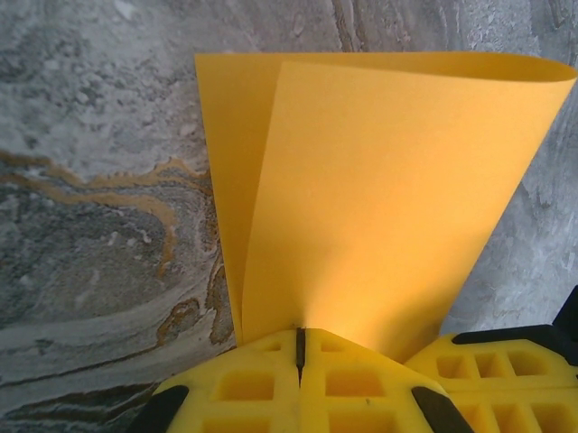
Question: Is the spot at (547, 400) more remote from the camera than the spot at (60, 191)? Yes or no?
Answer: yes

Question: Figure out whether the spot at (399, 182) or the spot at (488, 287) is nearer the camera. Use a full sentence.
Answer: Between the spot at (488, 287) and the spot at (399, 182), the one closer to the camera is the spot at (399, 182).

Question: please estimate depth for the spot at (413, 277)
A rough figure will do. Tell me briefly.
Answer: The spot at (413, 277) lies at roughly 4in from the camera.

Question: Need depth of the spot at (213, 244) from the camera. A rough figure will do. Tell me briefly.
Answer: The spot at (213, 244) appears at a camera distance of 3in.

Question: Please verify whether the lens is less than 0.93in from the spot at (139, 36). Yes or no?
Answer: no

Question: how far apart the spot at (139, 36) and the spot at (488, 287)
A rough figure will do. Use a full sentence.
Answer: A string stretched from the spot at (139, 36) to the spot at (488, 287) would measure 8in.

